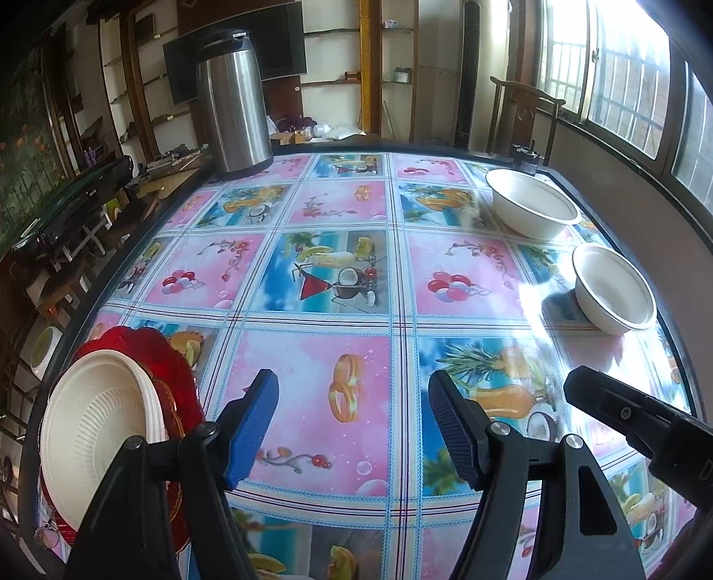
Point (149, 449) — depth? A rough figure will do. 6 centimetres.
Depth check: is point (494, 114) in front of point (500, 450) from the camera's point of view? No.
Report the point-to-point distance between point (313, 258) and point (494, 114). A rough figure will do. About 158 centimetres apart.
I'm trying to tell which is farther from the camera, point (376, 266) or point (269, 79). Point (269, 79) is deeper.
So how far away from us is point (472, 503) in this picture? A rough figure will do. About 13 centimetres.
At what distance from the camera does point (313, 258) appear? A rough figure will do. Around 28 centimetres.
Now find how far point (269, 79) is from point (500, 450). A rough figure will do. That's roughly 244 centimetres.
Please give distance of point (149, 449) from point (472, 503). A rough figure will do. Straight line: 18 centimetres.
